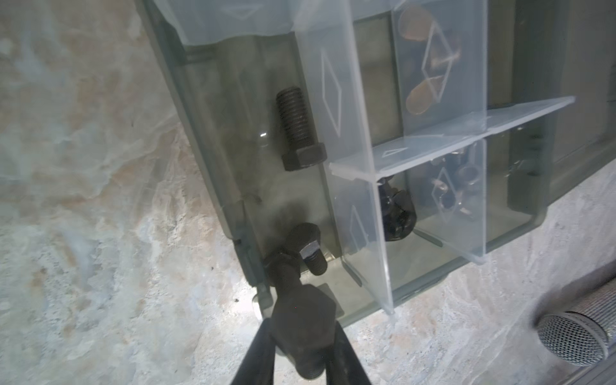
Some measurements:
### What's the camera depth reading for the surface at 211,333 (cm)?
15.4 cm

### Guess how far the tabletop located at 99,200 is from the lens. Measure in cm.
11.7 cm

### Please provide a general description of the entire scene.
A translucent box with several divided compartments rests on a marbled surface, and small pieces of hardware, including a dark bolt, lie inside it. A dark gripper reaches in from the bottom edge of the view. An object with a metallic mesh end is partly visible at the lower right.

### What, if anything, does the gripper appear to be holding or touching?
The dark gripper is over the lower end of the compartment box, but it is not clear whether it is holding or touching anything.

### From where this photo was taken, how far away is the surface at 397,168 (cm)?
9.5 cm

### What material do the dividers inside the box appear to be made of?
The dividers appear to be made of translucent plastic.

